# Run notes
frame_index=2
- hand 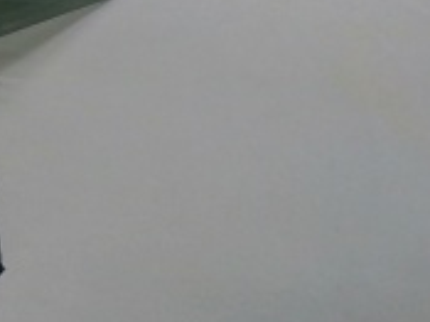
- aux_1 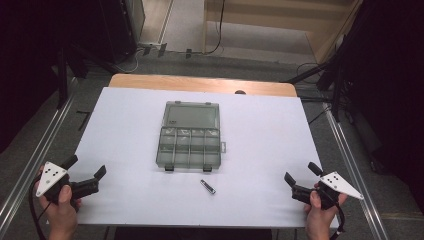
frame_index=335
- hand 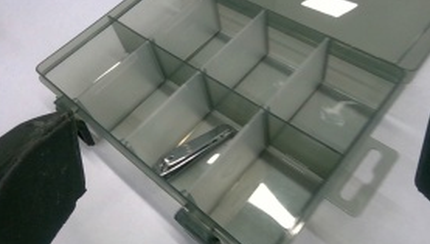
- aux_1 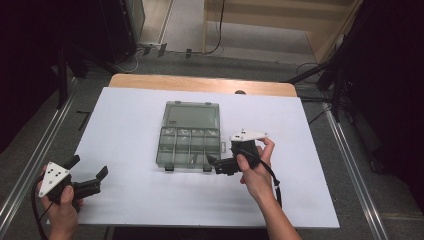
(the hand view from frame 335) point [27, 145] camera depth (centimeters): 6.9
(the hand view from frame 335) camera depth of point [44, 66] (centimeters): 22.9
